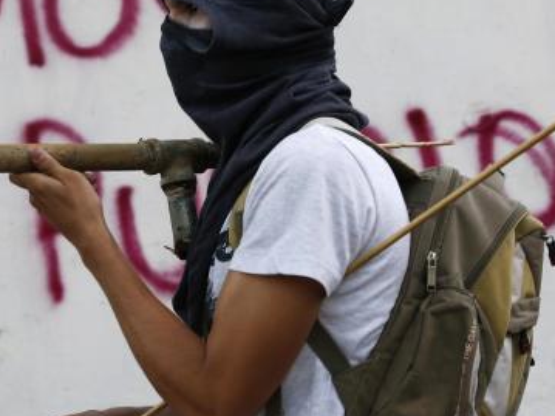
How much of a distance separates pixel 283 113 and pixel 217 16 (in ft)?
0.48

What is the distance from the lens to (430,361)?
2.07 m

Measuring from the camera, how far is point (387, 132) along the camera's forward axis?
4532mm

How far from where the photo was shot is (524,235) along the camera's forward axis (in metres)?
2.25

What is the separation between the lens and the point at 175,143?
2.37 m

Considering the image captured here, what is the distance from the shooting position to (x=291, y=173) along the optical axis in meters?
2.03

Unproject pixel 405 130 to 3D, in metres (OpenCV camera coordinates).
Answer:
(0.33, -0.20, 4.54)

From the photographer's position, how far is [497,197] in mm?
2203

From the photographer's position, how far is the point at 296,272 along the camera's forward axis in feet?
6.52

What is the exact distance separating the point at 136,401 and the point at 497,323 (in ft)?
7.70

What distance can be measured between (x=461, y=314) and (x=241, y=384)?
0.28 m

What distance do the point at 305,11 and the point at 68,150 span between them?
1.14 ft

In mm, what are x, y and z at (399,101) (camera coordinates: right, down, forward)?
(318, -277, 4528)

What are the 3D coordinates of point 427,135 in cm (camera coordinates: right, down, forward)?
(39, -19, 453)

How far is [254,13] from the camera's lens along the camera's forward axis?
7.11 feet

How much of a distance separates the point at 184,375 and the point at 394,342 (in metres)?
0.26

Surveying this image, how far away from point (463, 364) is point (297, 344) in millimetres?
205

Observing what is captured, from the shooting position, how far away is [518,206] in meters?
2.21
